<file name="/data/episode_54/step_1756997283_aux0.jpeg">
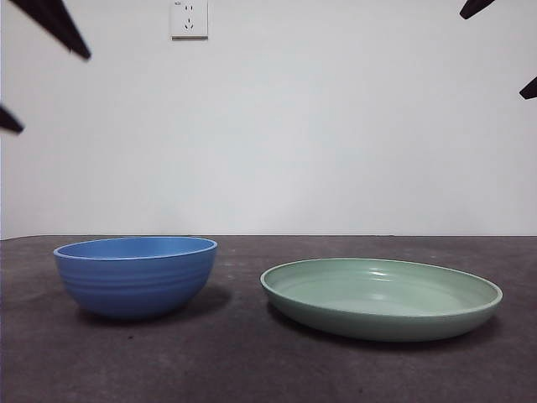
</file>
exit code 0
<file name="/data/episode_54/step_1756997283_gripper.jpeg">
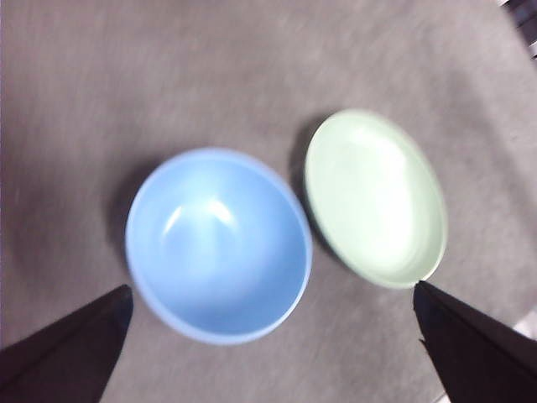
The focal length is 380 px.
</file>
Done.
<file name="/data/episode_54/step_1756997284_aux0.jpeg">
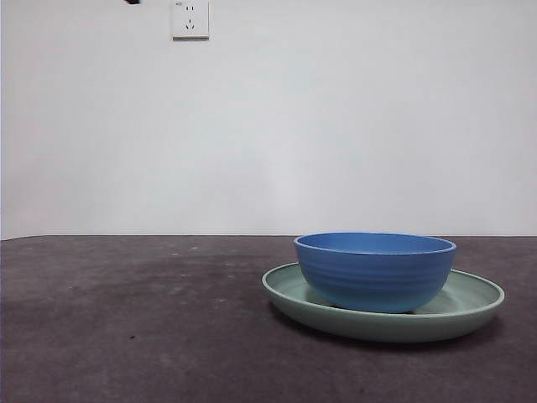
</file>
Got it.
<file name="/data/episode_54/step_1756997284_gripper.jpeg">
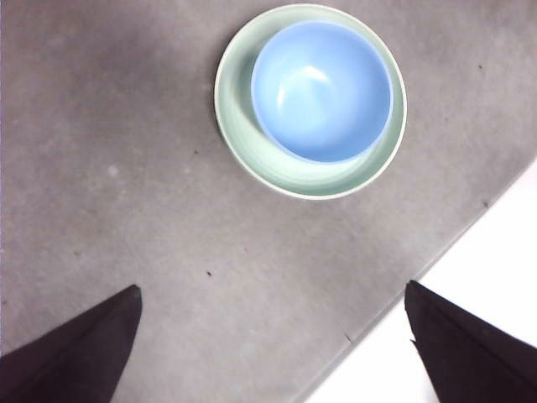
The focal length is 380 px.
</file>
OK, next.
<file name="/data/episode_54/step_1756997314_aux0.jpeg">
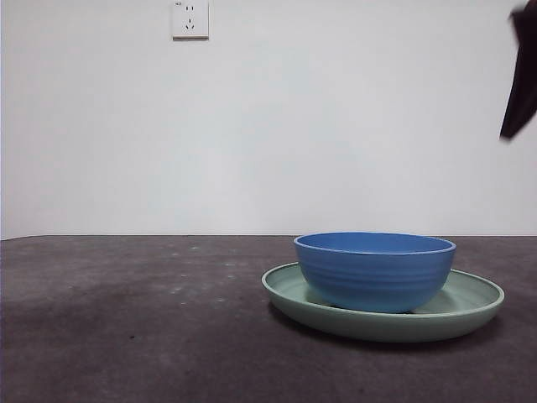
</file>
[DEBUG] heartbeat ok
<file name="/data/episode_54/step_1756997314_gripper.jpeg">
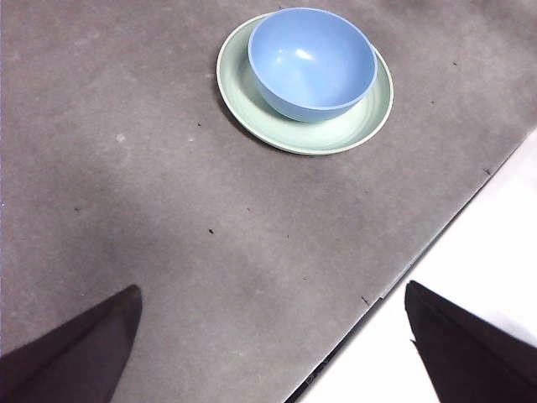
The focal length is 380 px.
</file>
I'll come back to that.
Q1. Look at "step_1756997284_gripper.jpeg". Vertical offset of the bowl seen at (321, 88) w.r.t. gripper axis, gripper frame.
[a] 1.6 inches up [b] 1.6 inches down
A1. a

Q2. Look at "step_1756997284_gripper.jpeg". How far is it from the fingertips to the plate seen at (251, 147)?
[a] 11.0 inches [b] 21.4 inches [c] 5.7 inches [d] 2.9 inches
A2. a

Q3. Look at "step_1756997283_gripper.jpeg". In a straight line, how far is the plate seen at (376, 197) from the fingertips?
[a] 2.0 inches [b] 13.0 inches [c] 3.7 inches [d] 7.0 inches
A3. b

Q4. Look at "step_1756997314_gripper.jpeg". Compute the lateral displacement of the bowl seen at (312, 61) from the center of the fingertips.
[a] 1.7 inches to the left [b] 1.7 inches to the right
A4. b

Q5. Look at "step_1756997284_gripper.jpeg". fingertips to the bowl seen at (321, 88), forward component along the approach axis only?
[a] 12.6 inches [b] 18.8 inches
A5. a

